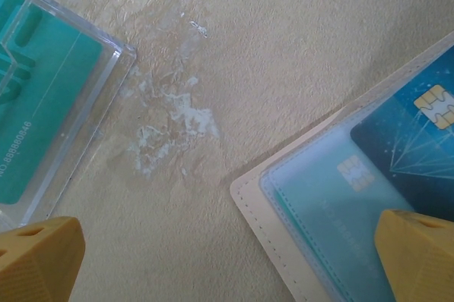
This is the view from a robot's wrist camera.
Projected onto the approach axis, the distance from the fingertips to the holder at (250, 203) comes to 2 centimeters.
